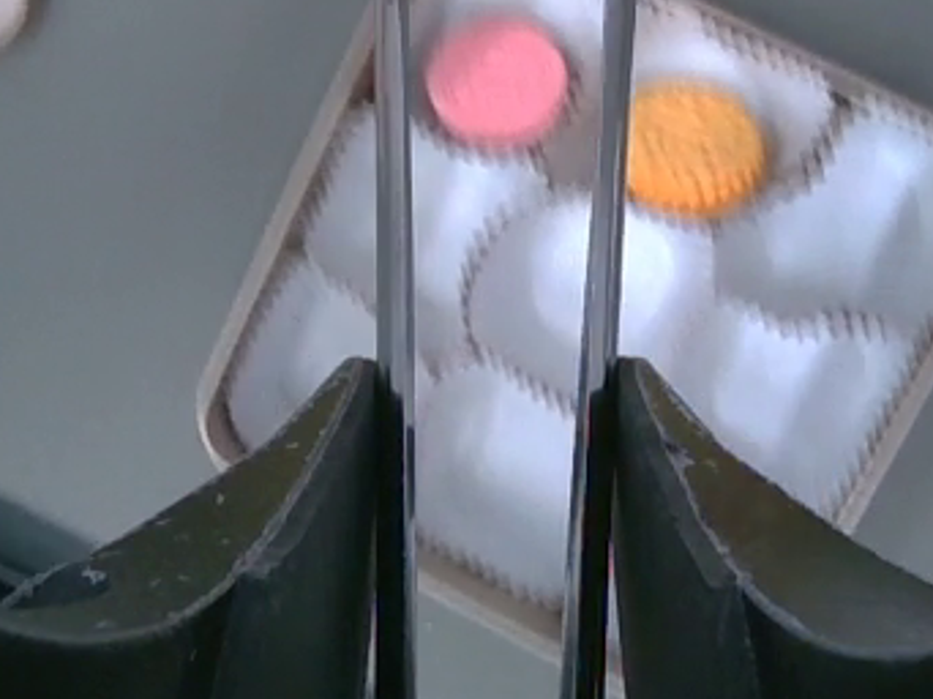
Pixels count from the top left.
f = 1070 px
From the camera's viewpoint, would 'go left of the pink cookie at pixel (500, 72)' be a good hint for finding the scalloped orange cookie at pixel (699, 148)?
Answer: No.
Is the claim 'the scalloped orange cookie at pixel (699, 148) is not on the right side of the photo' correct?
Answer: No.
